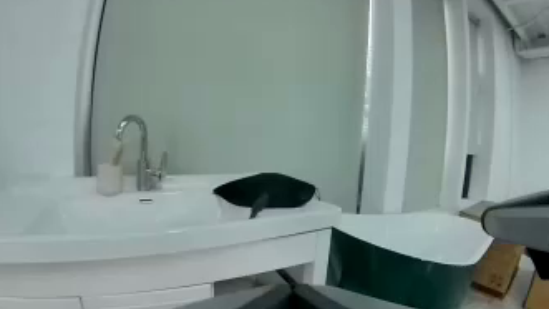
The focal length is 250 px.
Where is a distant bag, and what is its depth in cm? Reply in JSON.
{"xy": [262, 190], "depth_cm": 80.8}
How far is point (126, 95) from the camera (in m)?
0.895
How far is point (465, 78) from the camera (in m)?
1.875
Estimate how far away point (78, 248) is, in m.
0.370
